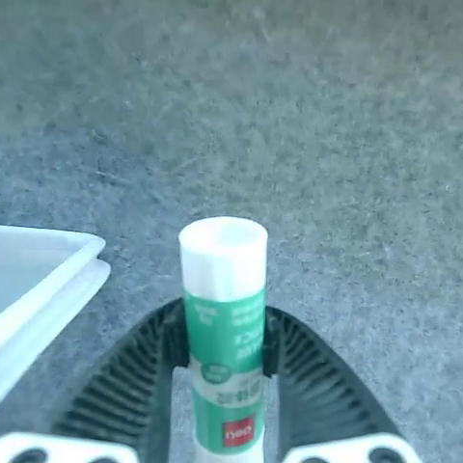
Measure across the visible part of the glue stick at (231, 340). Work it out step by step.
Physical size ~ 2.0 cm
Endpoints: (189, 340), (262, 340)
Apparent size = 262 - 189 = 73 px
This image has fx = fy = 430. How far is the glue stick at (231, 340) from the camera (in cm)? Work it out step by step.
Depth = focal length * physical size / apparent size = 430 * 2.0 / 73 = 11.8 cm
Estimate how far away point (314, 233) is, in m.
0.266
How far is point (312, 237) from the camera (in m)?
0.265
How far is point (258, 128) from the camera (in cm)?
28.5
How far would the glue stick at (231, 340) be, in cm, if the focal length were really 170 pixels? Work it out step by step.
Depth = focal length * physical size / apparent size = 170 * 2.0 / 73 = 4.7 cm
